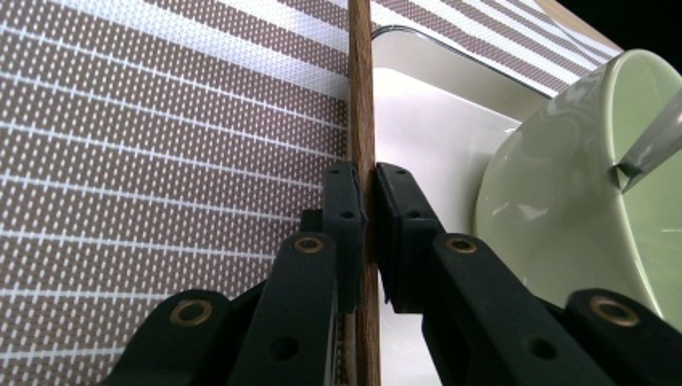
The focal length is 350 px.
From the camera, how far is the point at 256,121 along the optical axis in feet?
0.376

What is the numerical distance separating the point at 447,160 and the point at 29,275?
0.145 metres

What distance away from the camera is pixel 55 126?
0.086 meters

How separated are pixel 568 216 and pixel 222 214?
3.80 inches

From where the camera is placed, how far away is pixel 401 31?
5.33 inches

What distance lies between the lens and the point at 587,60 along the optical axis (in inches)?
10.47

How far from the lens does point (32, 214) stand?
0.261 ft

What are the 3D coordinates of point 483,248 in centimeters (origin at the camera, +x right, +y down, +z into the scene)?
(2.9, 1.1, 7.2)

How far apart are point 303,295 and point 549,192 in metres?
0.081

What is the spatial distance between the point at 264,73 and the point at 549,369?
0.371ft

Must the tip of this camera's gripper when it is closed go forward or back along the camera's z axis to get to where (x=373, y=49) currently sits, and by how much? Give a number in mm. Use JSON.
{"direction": "forward", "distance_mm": 19}

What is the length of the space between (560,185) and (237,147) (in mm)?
96

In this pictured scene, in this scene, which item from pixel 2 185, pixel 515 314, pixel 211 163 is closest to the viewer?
pixel 515 314

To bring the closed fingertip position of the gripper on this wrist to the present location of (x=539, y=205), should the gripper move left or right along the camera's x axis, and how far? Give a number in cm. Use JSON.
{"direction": "right", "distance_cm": 5.0}

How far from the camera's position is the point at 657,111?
0.470 ft

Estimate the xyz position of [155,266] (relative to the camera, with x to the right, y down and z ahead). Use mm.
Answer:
(-48, 19, 90)

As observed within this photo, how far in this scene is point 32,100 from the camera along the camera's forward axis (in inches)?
3.34

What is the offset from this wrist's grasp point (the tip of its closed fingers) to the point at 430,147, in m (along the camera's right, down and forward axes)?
(0.029, -0.022, 0.041)

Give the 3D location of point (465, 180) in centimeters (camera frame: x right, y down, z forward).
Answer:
(5.7, -0.6, 15.9)

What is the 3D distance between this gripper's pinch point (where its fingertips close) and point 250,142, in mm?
43

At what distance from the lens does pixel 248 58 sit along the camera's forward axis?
4.70 inches

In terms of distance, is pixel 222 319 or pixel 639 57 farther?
pixel 639 57

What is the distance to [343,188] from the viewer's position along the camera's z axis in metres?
0.093

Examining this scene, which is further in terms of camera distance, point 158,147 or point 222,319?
point 158,147

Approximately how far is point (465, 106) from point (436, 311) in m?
0.124

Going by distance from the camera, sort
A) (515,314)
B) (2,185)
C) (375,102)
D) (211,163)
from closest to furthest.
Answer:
(515,314)
(2,185)
(211,163)
(375,102)
